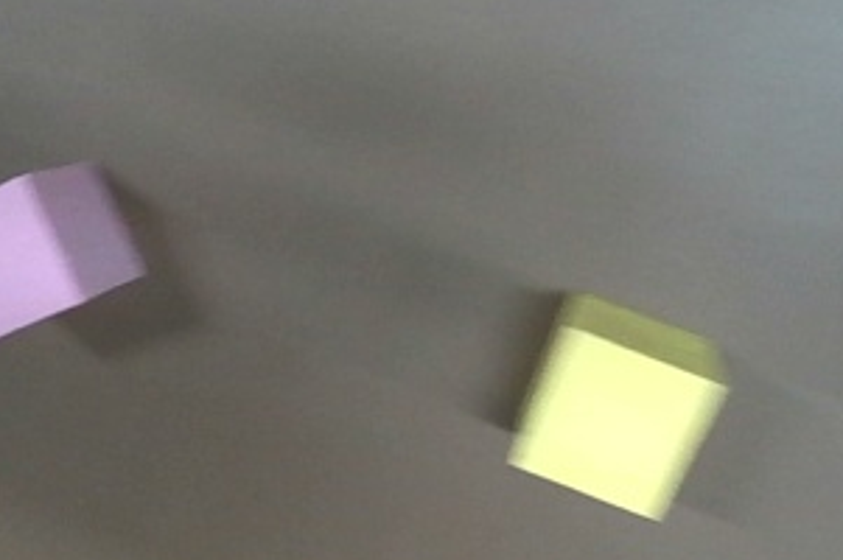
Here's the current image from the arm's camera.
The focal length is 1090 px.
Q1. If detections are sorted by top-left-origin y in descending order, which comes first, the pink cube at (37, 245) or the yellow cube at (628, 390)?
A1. the yellow cube

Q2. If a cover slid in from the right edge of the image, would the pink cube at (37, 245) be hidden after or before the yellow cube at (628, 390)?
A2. after

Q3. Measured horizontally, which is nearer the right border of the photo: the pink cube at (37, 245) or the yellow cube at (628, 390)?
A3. the yellow cube

